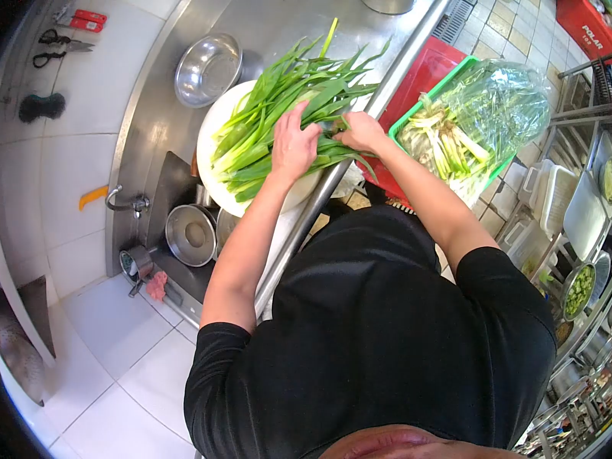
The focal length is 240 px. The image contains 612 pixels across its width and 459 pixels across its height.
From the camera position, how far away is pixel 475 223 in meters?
0.312

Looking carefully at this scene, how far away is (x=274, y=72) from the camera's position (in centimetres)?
45.8

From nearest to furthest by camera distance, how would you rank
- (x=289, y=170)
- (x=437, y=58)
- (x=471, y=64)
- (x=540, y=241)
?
(x=289, y=170) → (x=471, y=64) → (x=437, y=58) → (x=540, y=241)

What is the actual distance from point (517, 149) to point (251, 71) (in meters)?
0.903

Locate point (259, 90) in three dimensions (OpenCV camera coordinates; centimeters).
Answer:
(-11.5, -32.2, 47.7)

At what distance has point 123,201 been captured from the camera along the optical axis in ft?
2.273

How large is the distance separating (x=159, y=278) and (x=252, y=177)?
75.1 cm

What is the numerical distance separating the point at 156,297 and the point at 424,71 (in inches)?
56.66

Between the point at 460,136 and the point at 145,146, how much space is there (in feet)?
3.594

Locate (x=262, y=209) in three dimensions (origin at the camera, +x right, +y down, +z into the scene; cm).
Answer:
(-7.9, -3.7, 42.6)

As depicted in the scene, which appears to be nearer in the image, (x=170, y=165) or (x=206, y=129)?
(x=206, y=129)

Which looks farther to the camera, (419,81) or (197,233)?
(197,233)

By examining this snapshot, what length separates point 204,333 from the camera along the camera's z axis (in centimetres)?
30.8

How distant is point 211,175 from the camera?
1.942 feet

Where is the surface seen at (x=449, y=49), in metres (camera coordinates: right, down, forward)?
(0.562, -0.718, 0.602)

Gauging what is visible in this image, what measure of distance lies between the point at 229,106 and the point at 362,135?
354 millimetres

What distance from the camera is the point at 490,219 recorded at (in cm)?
117.5

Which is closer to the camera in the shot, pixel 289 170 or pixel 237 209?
pixel 289 170

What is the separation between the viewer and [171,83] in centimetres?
60.0

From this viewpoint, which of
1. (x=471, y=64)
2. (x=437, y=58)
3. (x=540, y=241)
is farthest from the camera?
(x=540, y=241)

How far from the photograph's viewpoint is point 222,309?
12.99 inches

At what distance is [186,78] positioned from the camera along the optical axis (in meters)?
0.556

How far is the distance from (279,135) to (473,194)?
599 mm
